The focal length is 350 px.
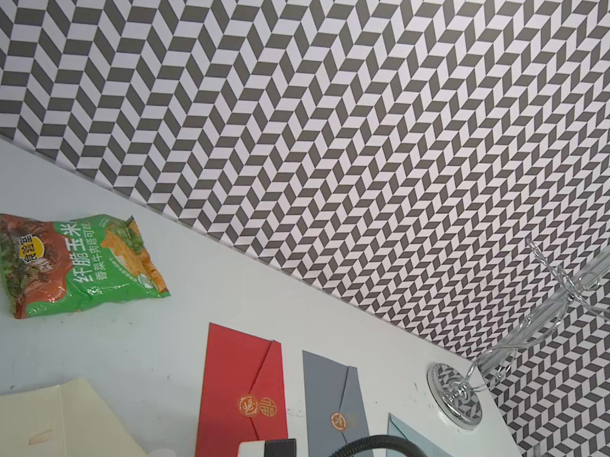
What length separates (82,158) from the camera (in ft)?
2.004

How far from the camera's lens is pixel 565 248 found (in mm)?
752

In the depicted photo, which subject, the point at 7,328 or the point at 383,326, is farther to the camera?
the point at 383,326

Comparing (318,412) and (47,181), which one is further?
(47,181)

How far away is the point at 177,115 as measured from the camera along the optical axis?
1.929 ft

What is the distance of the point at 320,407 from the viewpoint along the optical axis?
50.8 cm

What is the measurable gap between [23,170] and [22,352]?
11.56 inches

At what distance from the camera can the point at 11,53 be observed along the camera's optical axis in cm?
54.3

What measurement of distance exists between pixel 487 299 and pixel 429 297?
0.516 feet

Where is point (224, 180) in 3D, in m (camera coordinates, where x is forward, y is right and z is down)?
(0.638, -0.129, -0.071)

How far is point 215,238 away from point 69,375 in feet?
1.108

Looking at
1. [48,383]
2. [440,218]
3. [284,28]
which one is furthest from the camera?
[440,218]

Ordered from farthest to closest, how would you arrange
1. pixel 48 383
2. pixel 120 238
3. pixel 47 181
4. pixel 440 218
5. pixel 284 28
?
pixel 440 218 → pixel 47 181 → pixel 284 28 → pixel 120 238 → pixel 48 383

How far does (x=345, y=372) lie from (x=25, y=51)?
61.9 centimetres

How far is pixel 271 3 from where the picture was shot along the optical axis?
52.5 centimetres

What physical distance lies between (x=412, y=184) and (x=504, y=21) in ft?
0.894

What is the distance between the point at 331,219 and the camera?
684 millimetres

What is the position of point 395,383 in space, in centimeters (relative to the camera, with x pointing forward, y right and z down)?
(64.8, 17.9, 28.4)

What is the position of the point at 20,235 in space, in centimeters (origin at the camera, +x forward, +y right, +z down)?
(45.3, -31.4, 1.1)

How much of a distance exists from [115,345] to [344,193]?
1.367 feet

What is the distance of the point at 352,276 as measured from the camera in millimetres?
749

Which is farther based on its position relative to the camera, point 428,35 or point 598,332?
point 598,332

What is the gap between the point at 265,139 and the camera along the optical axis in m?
0.611
